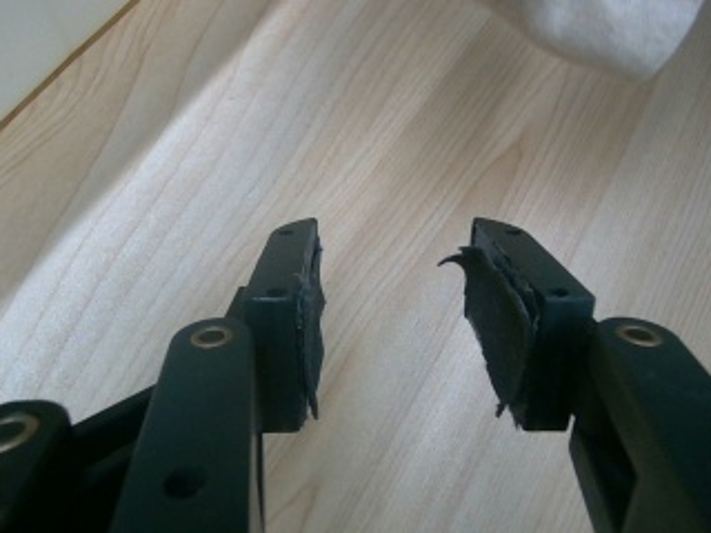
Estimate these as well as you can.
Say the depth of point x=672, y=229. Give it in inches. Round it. roughly 7 in
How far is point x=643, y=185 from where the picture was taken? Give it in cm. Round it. roughly 19 cm
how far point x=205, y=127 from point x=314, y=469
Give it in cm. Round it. roughly 12 cm
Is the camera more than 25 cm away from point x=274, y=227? no
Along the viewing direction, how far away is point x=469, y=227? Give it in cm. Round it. roughly 17 cm
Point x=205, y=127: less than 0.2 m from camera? yes
